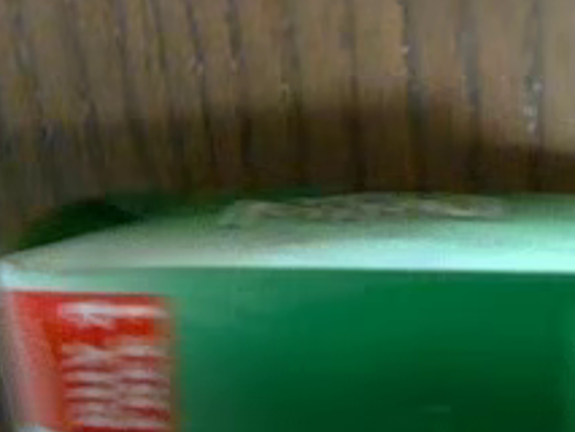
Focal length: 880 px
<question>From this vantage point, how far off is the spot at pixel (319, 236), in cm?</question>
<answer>around 6.6 cm</answer>
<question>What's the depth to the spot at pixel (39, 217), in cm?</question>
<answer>around 9.1 cm</answer>
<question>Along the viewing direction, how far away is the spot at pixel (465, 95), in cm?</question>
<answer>around 8.0 cm</answer>
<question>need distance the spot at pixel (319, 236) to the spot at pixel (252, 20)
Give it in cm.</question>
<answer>around 2.5 cm</answer>
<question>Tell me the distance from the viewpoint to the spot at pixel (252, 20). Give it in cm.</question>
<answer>around 8.2 cm</answer>
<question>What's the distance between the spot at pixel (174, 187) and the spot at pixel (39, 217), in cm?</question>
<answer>around 1.4 cm</answer>
